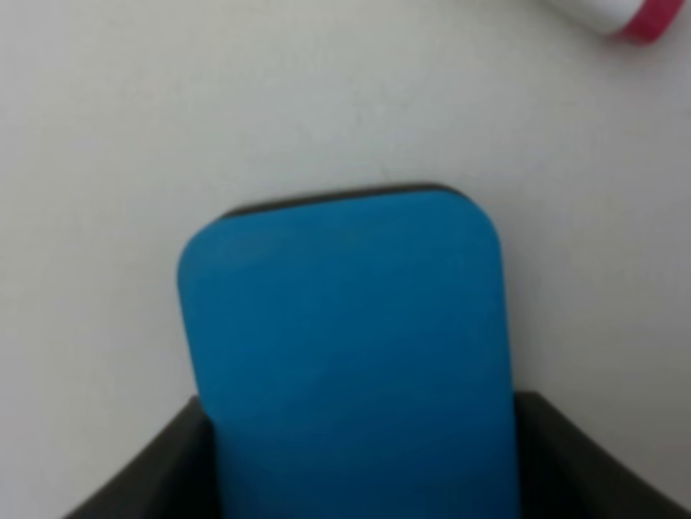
### For this image, determine the depth of the spot at pixel x=225, y=347. Answer in cm. Just the number.
10.4

### For this image, determine the depth of the spot at pixel x=510, y=130. Answer in cm. Just the number.
11.7

### For this image, determine the depth of the spot at pixel x=48, y=376. Answer in cm. Just the number.
13.7

### For this image, determine the depth of the spot at pixel x=270, y=187. Answer in cm. Just the number.
12.1

### For this image, determine the depth of the spot at pixel x=404, y=200. Answer in cm. Just the number.
10.0

### For this image, determine the depth of the spot at pixel x=663, y=381. Answer in cm. Just the number.
12.8

